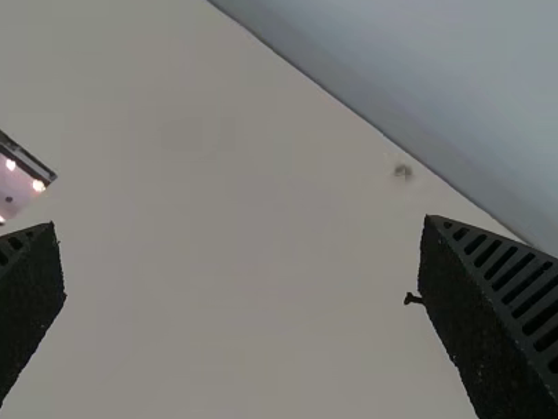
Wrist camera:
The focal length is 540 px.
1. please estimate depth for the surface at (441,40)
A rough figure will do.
41 centimeters
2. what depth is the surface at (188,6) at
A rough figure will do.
47 centimeters
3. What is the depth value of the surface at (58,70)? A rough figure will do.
42 centimeters
